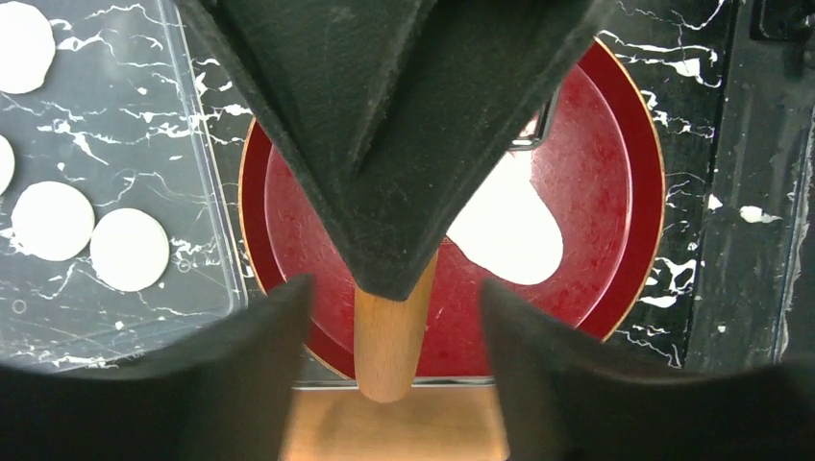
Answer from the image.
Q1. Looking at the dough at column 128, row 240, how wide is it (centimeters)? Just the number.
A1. 7

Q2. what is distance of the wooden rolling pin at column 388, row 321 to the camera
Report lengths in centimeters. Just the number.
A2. 12

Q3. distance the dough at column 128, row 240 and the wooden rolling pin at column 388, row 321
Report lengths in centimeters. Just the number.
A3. 30

